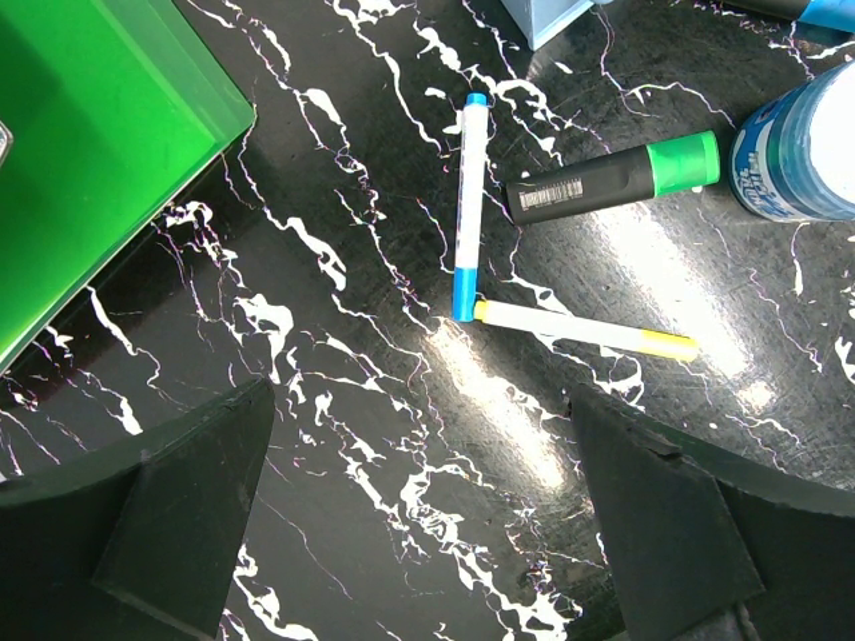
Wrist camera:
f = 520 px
Someone told to hand over the right one of the green cap @ <684, 163> and the blue-capped marker @ <473, 156>, as seen in this photo, gives the green cap @ <684, 163>. Was that wrong?
Answer: No
Which direction, left or right as seen by the camera, moves the green cap @ <684, 163> horizontally farther from the blue-capped marker @ <473, 156>?
Answer: Right
